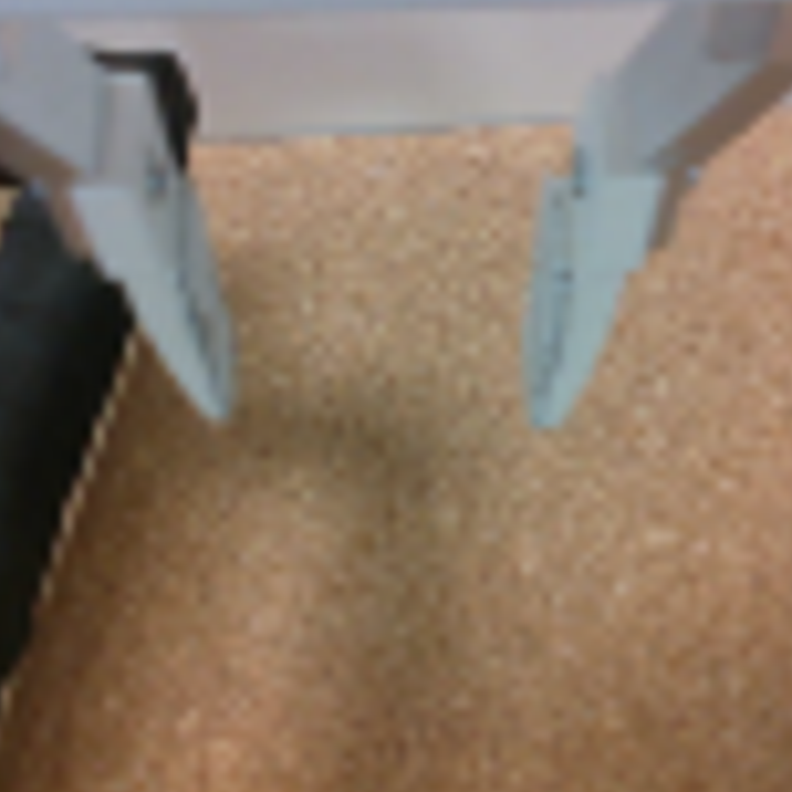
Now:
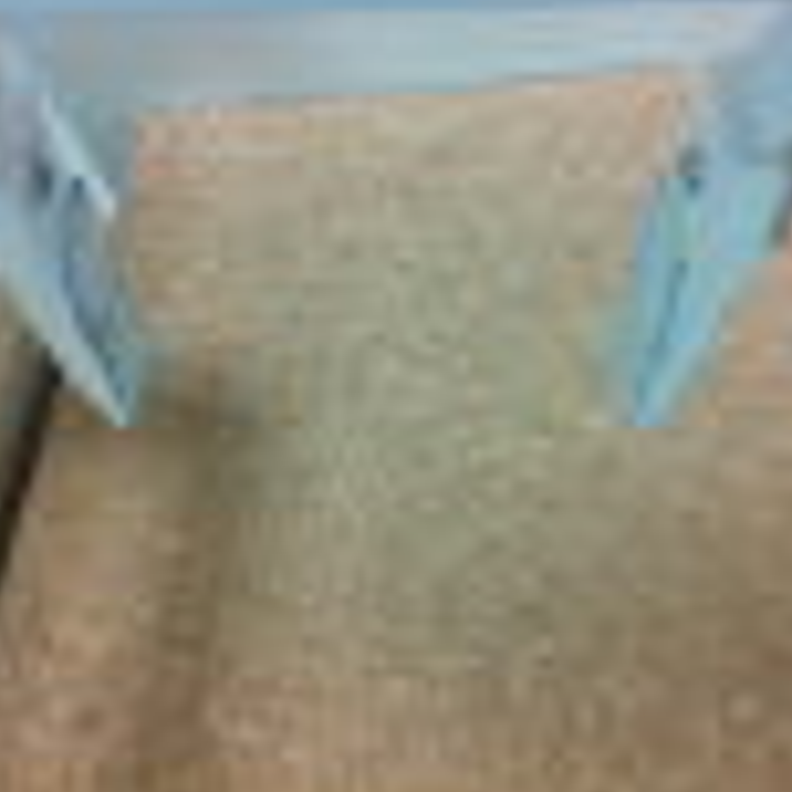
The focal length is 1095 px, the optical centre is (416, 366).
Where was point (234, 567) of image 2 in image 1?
out of view
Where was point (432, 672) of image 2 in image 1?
out of view
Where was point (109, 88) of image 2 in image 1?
out of view
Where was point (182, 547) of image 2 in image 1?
out of view
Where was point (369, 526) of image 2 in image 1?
out of view
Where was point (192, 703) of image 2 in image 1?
out of view
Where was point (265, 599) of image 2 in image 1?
out of view
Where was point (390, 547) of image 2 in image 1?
out of view
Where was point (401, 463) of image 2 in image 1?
out of view
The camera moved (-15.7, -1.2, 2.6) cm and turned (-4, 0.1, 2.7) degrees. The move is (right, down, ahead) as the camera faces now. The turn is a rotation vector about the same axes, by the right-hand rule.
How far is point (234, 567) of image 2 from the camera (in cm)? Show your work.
Same point in image 1: out of view, so can't triangulate
Estimated depth ≈ 33.9 cm
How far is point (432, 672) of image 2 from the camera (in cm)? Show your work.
Same point in image 1: out of view, so can't triangulate
Estimated depth ≈ 31.4 cm
